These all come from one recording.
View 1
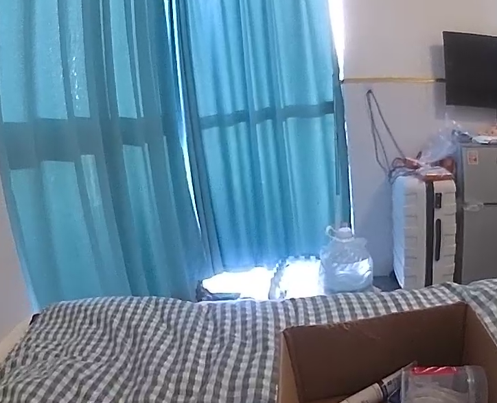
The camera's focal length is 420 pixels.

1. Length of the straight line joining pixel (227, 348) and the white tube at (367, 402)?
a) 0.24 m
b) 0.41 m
a) 0.24 m
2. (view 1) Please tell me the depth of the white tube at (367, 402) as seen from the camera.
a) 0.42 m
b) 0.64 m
a) 0.42 m
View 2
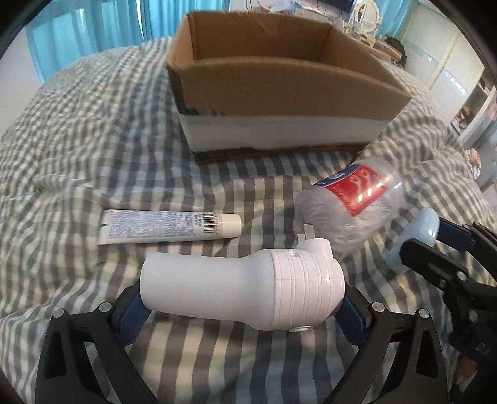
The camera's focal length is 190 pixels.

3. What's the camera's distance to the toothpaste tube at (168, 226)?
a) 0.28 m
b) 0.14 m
b) 0.14 m
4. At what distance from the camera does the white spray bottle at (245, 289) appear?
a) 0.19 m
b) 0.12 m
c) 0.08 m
c) 0.08 m
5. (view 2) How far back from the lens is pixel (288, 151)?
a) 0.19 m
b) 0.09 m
a) 0.19 m
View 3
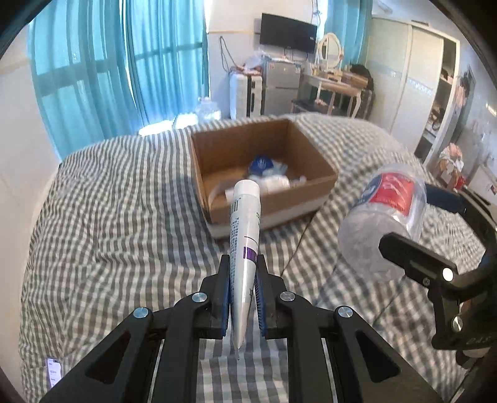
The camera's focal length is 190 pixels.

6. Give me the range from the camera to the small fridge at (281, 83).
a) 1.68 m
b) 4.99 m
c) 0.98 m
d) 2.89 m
a) 1.68 m
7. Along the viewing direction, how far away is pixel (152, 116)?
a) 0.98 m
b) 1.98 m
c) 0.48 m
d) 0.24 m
b) 1.98 m
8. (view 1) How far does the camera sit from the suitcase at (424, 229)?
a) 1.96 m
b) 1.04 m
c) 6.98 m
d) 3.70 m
a) 1.96 m
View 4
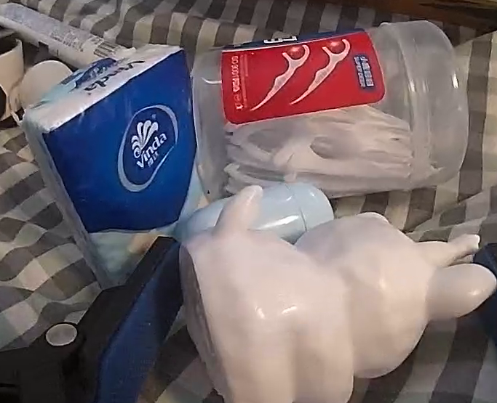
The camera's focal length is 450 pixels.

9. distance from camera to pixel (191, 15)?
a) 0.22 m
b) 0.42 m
a) 0.22 m
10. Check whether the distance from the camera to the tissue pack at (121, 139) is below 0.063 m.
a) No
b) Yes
a) No
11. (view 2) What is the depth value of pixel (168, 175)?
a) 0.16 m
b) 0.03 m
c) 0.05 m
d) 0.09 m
a) 0.16 m
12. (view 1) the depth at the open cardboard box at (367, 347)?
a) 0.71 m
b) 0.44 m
b) 0.44 m
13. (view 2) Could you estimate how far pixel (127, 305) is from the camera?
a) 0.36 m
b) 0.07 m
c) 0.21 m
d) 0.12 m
b) 0.07 m
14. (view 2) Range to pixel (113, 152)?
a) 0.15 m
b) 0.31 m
a) 0.15 m
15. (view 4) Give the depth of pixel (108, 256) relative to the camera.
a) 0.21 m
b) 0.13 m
b) 0.13 m
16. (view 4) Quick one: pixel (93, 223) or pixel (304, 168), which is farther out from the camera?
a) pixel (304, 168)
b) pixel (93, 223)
a) pixel (304, 168)
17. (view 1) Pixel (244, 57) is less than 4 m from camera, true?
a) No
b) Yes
b) Yes
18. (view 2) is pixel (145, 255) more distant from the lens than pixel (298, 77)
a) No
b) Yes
b) Yes
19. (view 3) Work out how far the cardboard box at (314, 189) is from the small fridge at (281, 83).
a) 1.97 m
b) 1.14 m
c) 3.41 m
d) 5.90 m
a) 1.97 m
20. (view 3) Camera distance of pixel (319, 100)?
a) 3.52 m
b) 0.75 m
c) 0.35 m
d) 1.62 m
d) 1.62 m
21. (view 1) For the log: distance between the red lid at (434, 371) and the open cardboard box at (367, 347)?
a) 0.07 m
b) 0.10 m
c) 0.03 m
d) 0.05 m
b) 0.10 m
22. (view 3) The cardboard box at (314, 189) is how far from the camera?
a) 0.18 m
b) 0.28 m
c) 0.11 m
b) 0.28 m
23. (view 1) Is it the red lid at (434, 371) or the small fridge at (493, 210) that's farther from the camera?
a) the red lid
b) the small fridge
b) the small fridge
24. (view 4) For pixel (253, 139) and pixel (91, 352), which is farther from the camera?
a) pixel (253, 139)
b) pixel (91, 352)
a) pixel (253, 139)
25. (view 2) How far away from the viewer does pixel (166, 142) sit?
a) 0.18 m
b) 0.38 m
a) 0.18 m
